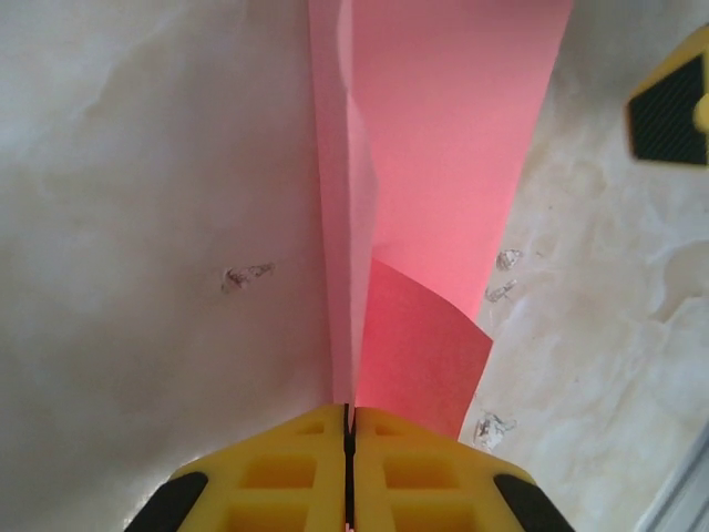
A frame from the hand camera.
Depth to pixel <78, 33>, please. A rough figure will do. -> Around 8 cm
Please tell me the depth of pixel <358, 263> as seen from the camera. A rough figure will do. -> Around 11 cm
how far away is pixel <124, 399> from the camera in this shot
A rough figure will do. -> Around 9 cm
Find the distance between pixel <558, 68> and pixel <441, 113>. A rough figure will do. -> Around 5 cm
